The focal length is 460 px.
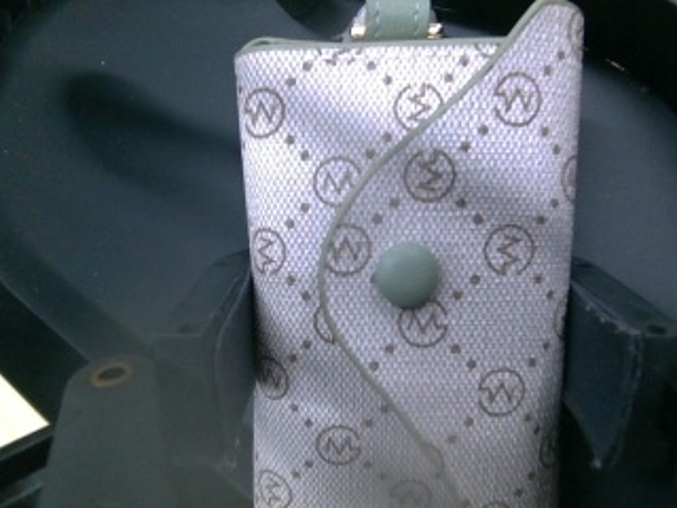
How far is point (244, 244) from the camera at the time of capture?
14.1cm

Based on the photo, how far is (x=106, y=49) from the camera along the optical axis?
17.8 centimetres

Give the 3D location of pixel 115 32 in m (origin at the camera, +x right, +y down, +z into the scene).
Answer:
(-0.085, -0.084, 0.177)

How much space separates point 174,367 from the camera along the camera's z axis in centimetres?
6.8

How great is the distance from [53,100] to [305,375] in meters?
0.17

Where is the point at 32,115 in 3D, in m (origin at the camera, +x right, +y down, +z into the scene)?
(-0.126, -0.057, 0.193)

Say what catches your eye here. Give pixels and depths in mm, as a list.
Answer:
- grey patterned key pouch (415, 263): 75 mm

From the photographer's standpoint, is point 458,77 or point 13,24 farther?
point 13,24

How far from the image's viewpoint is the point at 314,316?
80 millimetres

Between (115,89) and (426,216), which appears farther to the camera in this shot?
(115,89)

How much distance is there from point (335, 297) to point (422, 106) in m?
0.03

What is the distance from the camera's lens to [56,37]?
7.56 inches

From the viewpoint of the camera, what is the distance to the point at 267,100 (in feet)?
0.25

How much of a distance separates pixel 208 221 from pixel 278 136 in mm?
79

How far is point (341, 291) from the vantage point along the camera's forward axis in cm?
7.8

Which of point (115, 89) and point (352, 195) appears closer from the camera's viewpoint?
point (352, 195)

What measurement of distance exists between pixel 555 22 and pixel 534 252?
0.117 ft

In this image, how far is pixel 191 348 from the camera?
0.07 metres
